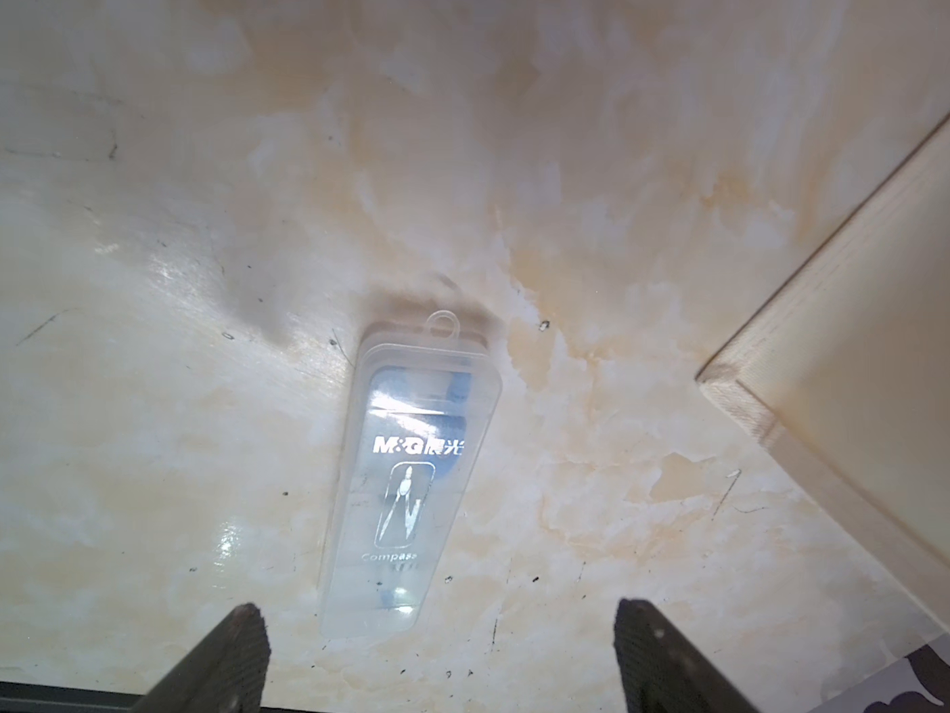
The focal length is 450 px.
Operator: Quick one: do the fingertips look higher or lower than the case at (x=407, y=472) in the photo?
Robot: lower
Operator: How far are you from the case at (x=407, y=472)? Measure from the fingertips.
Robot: 5.5 cm
